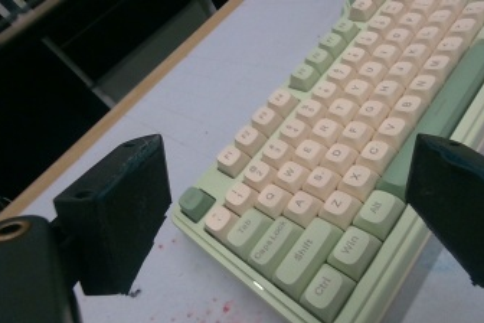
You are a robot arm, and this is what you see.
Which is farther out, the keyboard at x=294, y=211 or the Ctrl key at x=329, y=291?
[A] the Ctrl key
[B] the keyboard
B
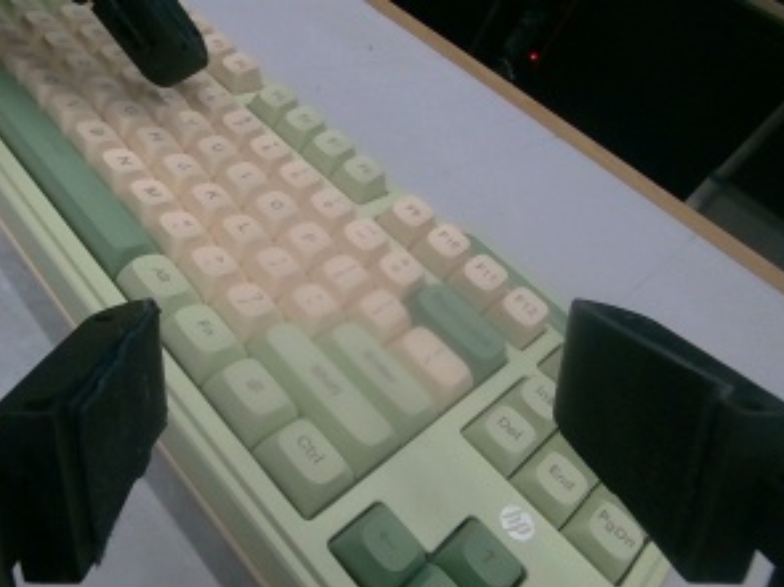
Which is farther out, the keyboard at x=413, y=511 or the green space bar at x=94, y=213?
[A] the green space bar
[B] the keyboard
A
